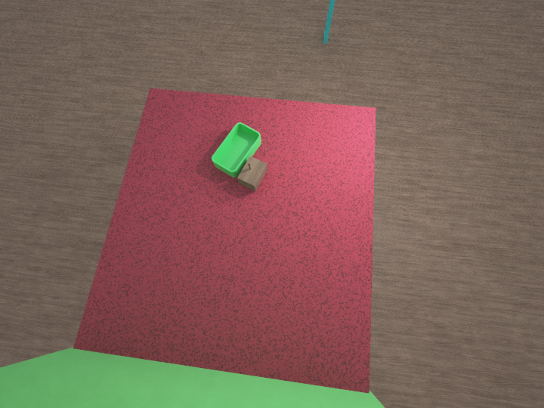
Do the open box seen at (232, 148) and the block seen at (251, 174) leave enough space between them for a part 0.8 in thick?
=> no
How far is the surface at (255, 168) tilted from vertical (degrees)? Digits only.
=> 89
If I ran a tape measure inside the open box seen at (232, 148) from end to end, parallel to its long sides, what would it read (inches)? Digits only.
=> 6.9
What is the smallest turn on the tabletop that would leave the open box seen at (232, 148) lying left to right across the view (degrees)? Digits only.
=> 58
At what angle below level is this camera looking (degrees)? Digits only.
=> 73
